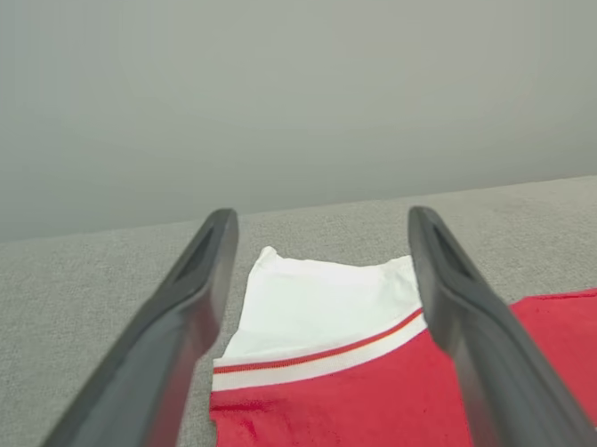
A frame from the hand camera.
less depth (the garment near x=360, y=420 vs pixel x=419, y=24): the garment near x=360, y=420
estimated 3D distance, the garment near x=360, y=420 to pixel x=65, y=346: 19 cm
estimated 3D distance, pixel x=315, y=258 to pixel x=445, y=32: 41 cm
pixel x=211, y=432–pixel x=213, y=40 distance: 46 cm
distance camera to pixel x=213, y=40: 54 cm
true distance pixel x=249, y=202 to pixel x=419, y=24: 36 cm
